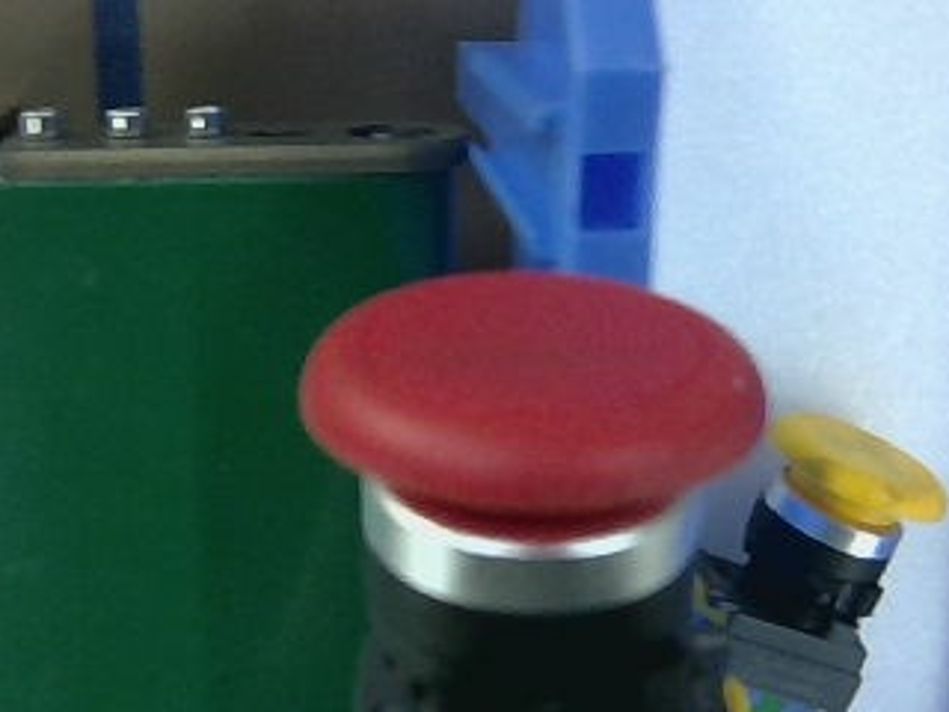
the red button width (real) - 4 centimetres
